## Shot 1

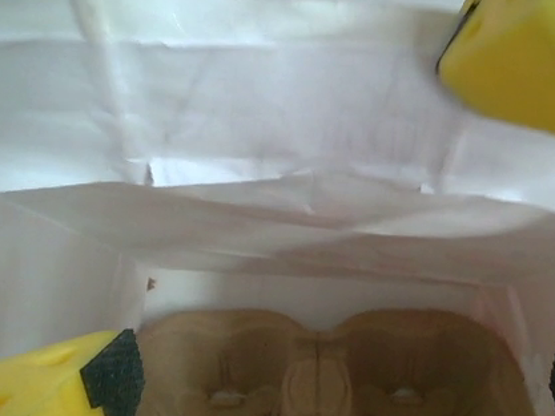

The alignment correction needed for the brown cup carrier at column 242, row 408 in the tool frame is 5.5cm left and 18.0cm down.
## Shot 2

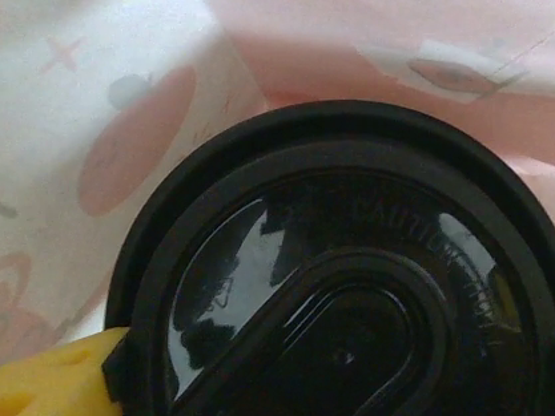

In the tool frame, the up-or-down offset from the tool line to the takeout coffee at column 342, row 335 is 1.1cm up.
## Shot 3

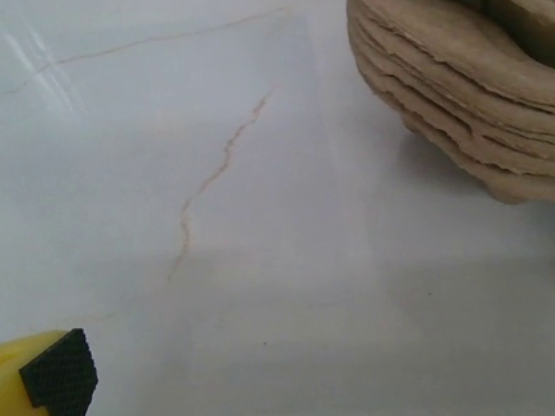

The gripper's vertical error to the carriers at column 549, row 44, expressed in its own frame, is 4.5cm up.
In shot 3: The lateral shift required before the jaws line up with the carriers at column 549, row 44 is 4.5cm right.
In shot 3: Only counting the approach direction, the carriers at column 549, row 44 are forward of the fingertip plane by 4.6cm.
